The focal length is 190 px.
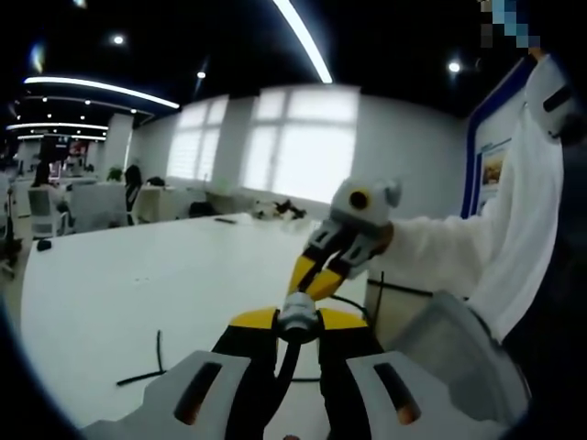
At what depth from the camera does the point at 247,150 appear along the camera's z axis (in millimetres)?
2627

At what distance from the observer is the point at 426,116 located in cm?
174.6

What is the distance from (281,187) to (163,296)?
222.4cm

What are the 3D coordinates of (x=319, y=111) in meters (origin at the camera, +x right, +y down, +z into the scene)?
(0.305, -1.441, 2.222)

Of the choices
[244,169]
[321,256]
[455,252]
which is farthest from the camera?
[244,169]

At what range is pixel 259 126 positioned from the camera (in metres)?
2.525

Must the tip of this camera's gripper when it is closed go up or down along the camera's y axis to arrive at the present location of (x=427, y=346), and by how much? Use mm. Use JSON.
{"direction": "down", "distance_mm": 130}

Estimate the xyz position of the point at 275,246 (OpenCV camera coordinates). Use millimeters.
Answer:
(-112, 130, 1054)

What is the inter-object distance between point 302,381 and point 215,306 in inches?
11.47

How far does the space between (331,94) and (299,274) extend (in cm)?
263.6

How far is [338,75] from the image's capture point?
203.0 centimetres

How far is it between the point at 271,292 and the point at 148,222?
323.7 centimetres

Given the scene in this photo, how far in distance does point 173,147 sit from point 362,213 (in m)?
4.174

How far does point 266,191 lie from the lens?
2597 millimetres

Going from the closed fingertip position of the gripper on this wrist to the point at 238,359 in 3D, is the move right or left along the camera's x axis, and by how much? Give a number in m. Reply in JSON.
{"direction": "left", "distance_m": 0.024}

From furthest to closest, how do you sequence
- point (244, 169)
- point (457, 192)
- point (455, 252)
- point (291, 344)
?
1. point (244, 169)
2. point (457, 192)
3. point (455, 252)
4. point (291, 344)

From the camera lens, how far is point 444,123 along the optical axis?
1.661 metres

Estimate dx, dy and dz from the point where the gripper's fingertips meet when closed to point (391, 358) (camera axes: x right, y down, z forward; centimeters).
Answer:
(3.1, -0.8, -6.3)

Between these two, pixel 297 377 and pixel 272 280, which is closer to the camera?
pixel 297 377

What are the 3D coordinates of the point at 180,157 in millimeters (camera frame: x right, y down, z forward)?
(-2226, -1253, 3114)

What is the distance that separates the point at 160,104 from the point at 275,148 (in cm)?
322.3

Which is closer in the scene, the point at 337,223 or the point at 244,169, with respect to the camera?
the point at 337,223

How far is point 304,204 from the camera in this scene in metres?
2.450

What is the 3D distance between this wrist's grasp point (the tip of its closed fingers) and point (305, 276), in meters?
0.085

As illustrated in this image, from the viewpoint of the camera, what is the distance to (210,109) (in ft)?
9.114

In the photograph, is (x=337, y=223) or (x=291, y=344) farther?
(x=337, y=223)

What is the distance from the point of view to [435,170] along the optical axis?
5.948ft
